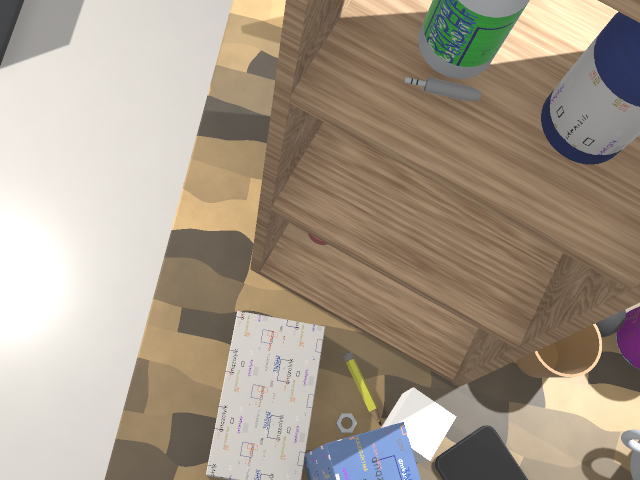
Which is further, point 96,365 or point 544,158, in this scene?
point 96,365

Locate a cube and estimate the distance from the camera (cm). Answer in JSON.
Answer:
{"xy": [421, 422], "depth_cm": 82.6}

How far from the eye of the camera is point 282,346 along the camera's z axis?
2.783 ft

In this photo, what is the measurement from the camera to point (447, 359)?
89.1 centimetres

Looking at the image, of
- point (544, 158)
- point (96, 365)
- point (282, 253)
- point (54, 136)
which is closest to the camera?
point (544, 158)

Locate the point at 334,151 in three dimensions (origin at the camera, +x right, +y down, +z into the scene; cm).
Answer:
(1.3, -7.9, 72.3)

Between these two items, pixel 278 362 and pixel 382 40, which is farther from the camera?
pixel 278 362

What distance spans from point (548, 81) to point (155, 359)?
0.520 meters

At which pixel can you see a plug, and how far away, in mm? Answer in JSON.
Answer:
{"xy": [446, 88], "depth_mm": 508}

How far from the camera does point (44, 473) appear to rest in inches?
54.43

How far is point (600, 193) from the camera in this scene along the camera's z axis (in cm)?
50.9

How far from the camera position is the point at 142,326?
4.844 ft

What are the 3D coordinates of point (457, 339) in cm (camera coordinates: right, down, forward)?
(15.2, 11.0, 90.0)

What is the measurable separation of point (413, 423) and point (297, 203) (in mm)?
273

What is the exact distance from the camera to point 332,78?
511 mm

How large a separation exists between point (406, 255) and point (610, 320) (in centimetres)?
31.0

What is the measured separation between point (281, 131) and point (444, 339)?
420 mm

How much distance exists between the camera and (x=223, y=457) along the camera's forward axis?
80.8 centimetres

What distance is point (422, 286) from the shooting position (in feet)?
2.280
